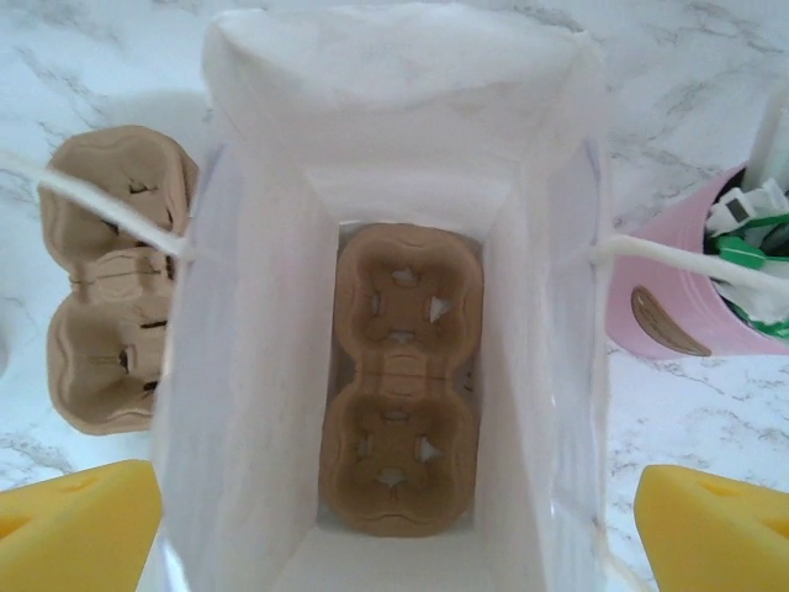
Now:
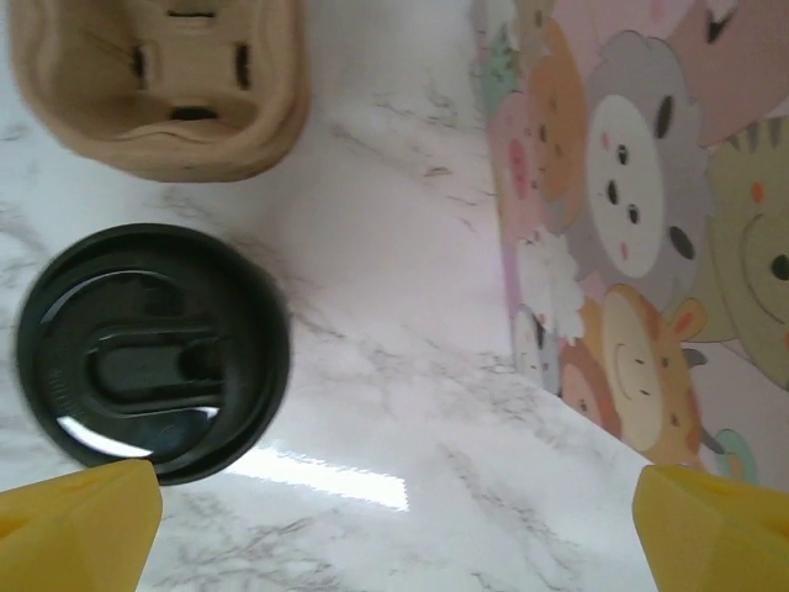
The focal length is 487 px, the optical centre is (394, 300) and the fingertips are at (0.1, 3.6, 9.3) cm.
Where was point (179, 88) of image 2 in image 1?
[148, 369]
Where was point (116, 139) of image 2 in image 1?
[105, 421]
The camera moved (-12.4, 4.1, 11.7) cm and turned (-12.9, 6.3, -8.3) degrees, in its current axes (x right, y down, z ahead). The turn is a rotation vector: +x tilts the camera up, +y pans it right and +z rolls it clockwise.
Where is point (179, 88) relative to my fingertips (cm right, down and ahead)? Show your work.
In image 1: (148, 369)
Lens distortion: small
With the camera's turn undone = (148, 369) rotated by (12.9, -6.3, 8.3) degrees = (76, 217)
Parallax in y = 217 - 88 = 129 px
Pixels from centre = 217 - 300 = -83 px
Depth = (focal length * move down - pixels from centre * move ahead) / parallax = (487 * 4.1 - (-83) * 11.7) / 129 = (1996.7 - (-971.1)) / 129 = 2967.8 / 129 = 23.0 cm
Right of the camera: about -10.3 cm
Down from the camera: about -10.1 cm
Offset = (right, down, depth) - fingertips = (-10.3, -10.1, 23.0) - (0.1, 3.6, 9.3) = (-10.4, -13.7, 13.7) cm
Would closing now pinch that exact spot? no
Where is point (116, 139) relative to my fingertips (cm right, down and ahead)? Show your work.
In image 1: (105, 421)
Lens distortion: small
With the camera's turn undone = (105, 421) rotated by (12.9, -6.3, 8.3) degrees = (27, 265)
Parallax in y = 265 - 139 = 126 px
Pixels from centre = 265 - 300 = -35 px
Depth = (focal length * move down - pixels from centre * move ahead) / parallax = (487 * 4.1 - (-35) * 11.7) / 126 = (1996.7 - (-409.5)) / 126 = 2406.2 / 126 = 19.1 cm
Right of the camera = (x - centre x) * depth / focal length = (116 - 394) * 19.1 / 487 = -10.9 cm
Down from the camera = (y - centre y) * depth / focal length = (139 - 300) * 19.1 / 487 = -6.3 cm
Offset = (right, down, depth) - fingertips = (-10.9, -6.3, 19.1) - (0.1, 3.6, 9.3) = (-11.0, -9.9, 9.8) cm
Would closing now pinch that exact spot? no
